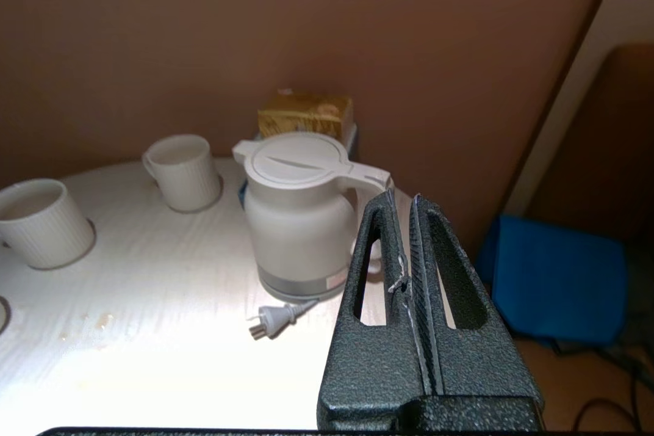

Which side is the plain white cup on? left
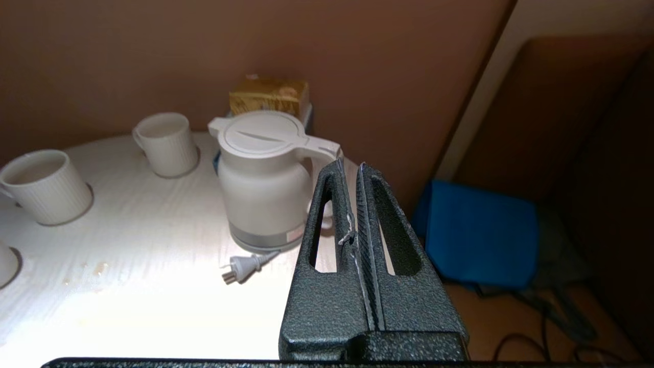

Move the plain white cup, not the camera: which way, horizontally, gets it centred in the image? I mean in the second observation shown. right
